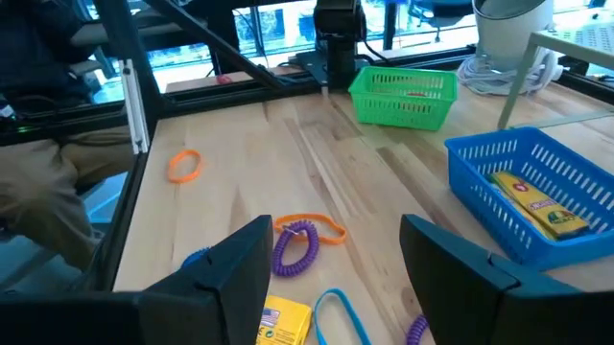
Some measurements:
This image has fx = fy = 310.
From where this photo was taken, how far away is the point at (472, 144)? Measure in centimeters. Answer: 34.5
please estimate depth for the yellow block at (283, 324)
Measure in centimeters. Answer: 23.2
Report the depth value at the point at (231, 195). Measure in centimeters. Answer: 37.6
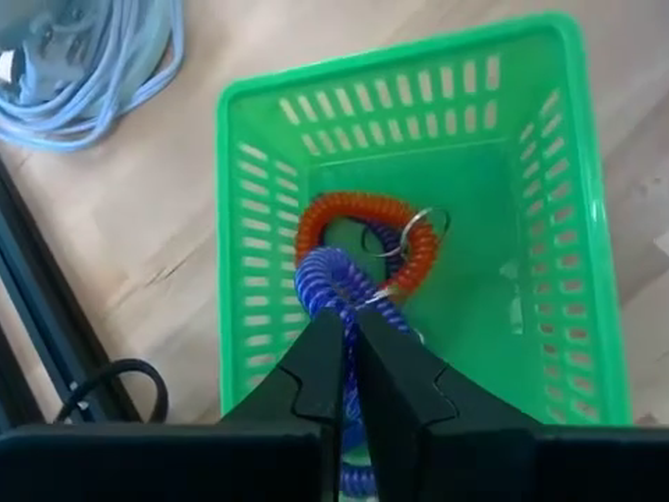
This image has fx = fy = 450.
From where this photo was taken, how far away is the green basket at (258, 209)? Measure in centimeters. Answer: 16.8
please estimate depth for the point at (413, 460)
Measure in centimeters. Answer: 6.2
Report the depth value at the point at (664, 53). Measure in centimeters. Answer: 17.2
